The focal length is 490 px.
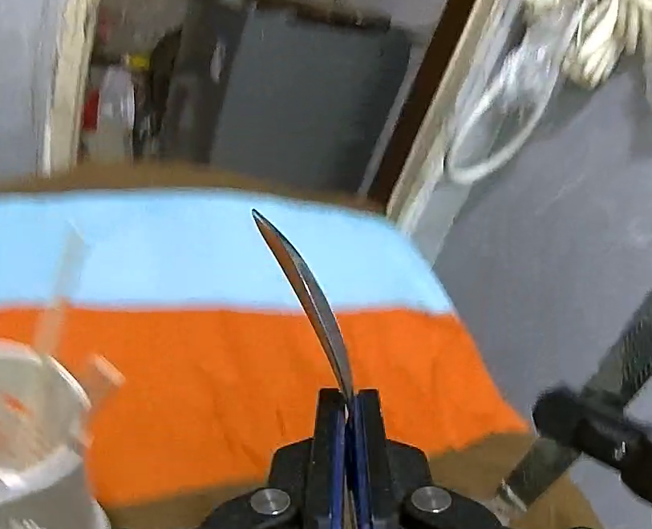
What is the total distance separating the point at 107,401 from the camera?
285 mm

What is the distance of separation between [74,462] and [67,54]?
2.191 feet

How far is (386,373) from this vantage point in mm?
397

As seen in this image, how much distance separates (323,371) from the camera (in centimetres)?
37.4

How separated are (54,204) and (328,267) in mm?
274

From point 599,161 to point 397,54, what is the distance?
26.64 inches

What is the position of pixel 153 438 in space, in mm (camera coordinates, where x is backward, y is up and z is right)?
(-279, -106, -107)

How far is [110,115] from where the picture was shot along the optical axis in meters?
1.482

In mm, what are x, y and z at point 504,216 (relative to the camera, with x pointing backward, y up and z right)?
(-980, 102, 372)

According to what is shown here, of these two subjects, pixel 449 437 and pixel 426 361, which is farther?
pixel 426 361

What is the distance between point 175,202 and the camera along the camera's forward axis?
47.1 centimetres

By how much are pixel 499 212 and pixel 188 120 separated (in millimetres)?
896

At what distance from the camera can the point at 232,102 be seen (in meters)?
1.118

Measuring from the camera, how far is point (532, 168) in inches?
35.95

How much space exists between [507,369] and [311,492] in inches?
38.66

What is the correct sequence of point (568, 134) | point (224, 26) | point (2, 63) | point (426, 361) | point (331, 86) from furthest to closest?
1. point (331, 86)
2. point (224, 26)
3. point (568, 134)
4. point (2, 63)
5. point (426, 361)

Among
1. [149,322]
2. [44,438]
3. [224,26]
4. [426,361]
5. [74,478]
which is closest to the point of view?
[74,478]

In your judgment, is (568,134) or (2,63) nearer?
(2,63)

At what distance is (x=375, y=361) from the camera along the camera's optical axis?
1.325ft

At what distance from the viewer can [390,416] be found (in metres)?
0.360

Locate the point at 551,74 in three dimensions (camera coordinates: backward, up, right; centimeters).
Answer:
(-76.3, 33.9, 39.4)

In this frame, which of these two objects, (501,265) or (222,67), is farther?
(222,67)

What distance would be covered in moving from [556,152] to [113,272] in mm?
813
